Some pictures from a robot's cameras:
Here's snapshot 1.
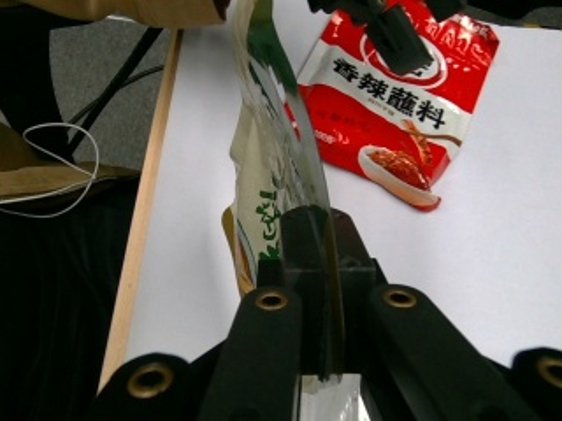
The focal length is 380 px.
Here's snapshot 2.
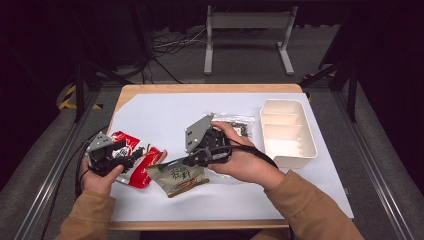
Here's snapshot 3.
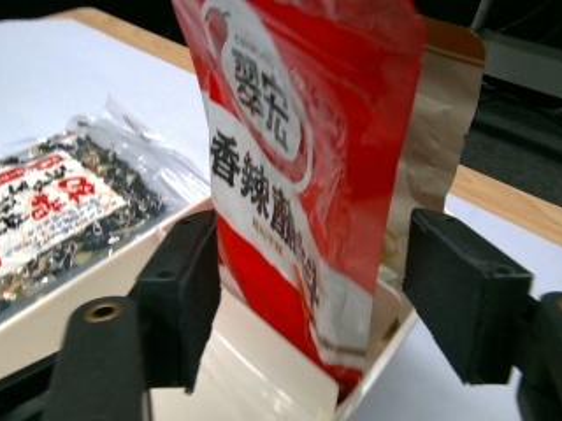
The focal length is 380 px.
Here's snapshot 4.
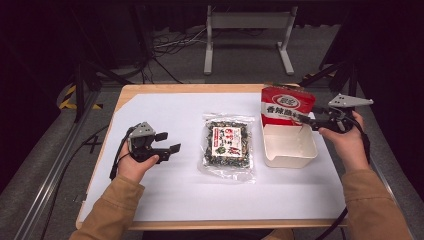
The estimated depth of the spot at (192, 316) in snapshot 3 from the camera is 0.075m.
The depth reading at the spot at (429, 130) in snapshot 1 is 0.327m.
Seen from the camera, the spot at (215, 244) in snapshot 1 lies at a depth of 0.278m.
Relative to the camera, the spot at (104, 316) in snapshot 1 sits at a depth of 0.322m.
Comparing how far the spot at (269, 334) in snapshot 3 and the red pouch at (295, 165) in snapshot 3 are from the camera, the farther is the spot at (269, 334) in snapshot 3.
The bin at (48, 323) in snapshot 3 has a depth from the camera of 0.191m.
